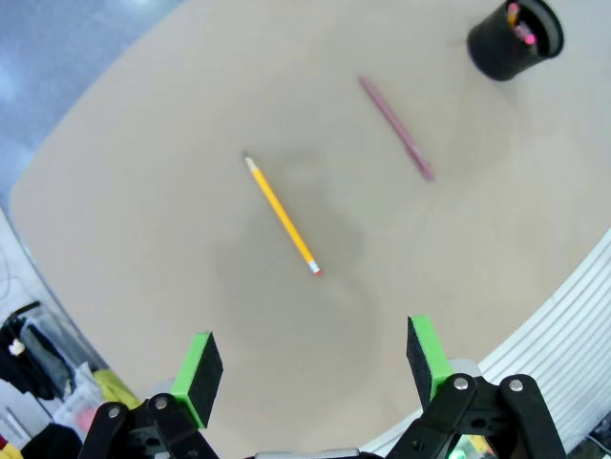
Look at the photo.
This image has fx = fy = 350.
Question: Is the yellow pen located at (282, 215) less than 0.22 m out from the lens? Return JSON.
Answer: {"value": false}

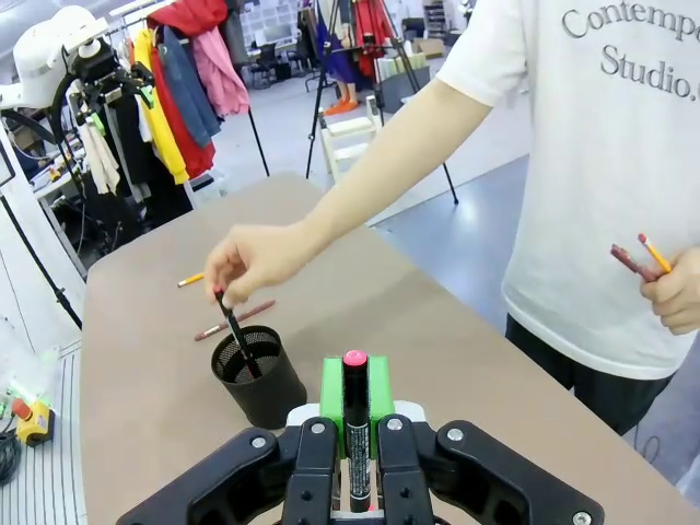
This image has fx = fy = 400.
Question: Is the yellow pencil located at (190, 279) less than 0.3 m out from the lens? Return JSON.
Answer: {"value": false}

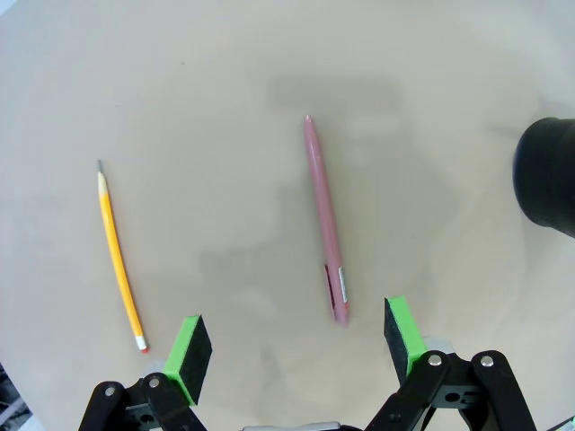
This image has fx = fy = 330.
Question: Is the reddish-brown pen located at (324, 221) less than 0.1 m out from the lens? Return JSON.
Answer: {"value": false}

